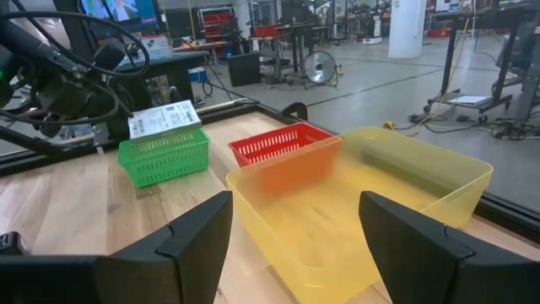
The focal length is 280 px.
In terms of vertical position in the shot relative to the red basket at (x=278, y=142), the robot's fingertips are further down.
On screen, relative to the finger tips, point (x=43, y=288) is lower.
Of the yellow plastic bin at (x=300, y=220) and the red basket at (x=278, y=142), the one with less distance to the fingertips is the yellow plastic bin.
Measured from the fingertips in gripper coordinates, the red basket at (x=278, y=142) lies 0.3 cm to the right, 9.9 cm down and 37.6 cm forward.
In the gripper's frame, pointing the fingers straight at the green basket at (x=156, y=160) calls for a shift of 20.4 cm to the left and 11.5 cm down.
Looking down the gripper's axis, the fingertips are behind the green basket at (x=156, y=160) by 33.0 cm.
